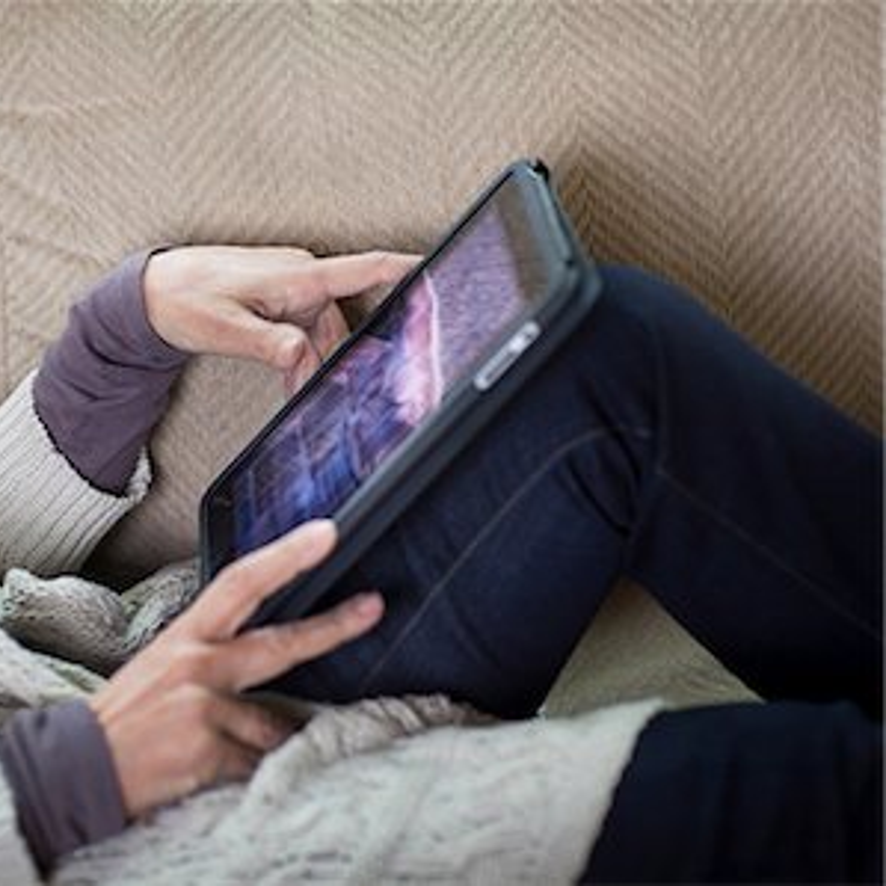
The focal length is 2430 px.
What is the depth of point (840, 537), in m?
1.073
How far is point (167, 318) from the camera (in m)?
1.252
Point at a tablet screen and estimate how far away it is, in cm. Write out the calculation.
Pixel: (392, 374)
Endpoints: (235, 555), (528, 223)
Size in the image = √((528 − 235)² + (555 − 223)²) = 443 px
Actual size ≈ 20.8 cm
Depth = focal length × actual size ÷ size in the image = 2430 × 20.8 ÷ 443 = 114.1 cm
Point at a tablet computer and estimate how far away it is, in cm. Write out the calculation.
Pixel: (404, 386)
Endpoints: (208, 576), (564, 214)
Size in the image = √((564 − 208)² + (576 − 214)²) = 508 px
Actual size ≈ 23.2 cm
Depth = focal length × actual size ÷ size in the image = 2430 × 23.2 ÷ 508 = 111.0 cm
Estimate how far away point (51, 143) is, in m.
1.335
